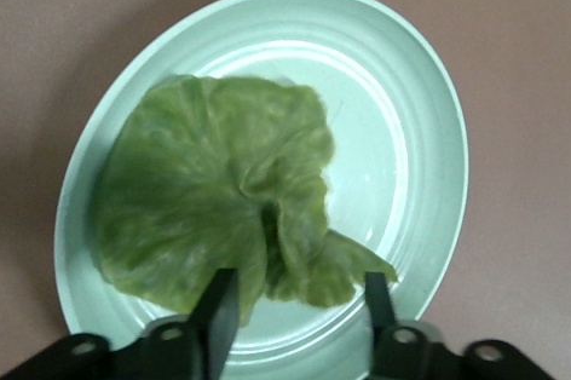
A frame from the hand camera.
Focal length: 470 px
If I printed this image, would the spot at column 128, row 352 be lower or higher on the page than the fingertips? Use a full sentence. The spot at column 128, row 352 is lower in the image.
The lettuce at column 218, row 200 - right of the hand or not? No
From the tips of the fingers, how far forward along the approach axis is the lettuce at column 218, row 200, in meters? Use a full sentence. In the pointing direction, the distance still to close between the jaws and the lettuce at column 218, row 200 is 0.034 meters.
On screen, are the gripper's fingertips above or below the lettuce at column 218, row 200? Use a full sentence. In the image, the gripper's fingertips are below the lettuce at column 218, row 200.
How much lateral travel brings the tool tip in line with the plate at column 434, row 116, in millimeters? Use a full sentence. To be in line with the plate at column 434, row 116, the fingertips should slide 65 millimeters right.
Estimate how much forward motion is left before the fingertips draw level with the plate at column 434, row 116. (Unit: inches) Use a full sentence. The forward distance from the fingertips along the gripper's axis to the plate at column 434, row 116 is 3.4 inches.
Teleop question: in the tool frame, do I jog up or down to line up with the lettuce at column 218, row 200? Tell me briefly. Shift up.
